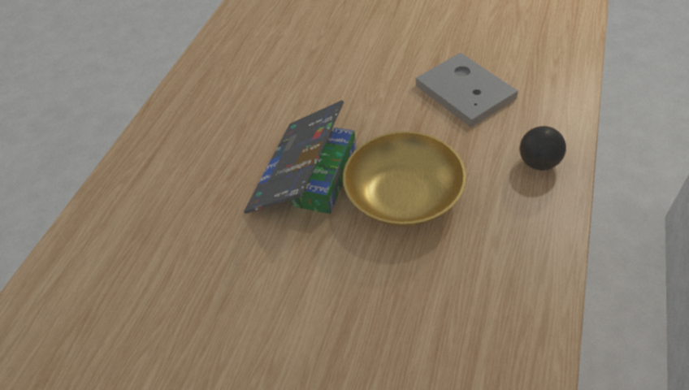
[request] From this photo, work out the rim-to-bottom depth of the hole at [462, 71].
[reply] 7 mm
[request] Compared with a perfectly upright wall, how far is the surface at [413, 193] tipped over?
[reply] 90 degrees
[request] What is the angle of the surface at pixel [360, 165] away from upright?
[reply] 38 degrees
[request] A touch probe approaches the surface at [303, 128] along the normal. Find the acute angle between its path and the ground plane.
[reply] 55 degrees
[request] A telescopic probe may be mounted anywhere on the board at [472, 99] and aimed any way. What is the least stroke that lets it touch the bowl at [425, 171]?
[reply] 78 mm
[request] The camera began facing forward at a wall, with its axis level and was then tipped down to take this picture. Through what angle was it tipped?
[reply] 51 degrees
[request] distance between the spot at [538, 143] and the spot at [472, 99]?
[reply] 145 mm
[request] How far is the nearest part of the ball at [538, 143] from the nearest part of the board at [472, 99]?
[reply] 78 mm
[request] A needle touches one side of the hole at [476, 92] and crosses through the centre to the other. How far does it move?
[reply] 13 mm
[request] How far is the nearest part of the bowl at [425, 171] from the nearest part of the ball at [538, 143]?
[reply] 79 mm
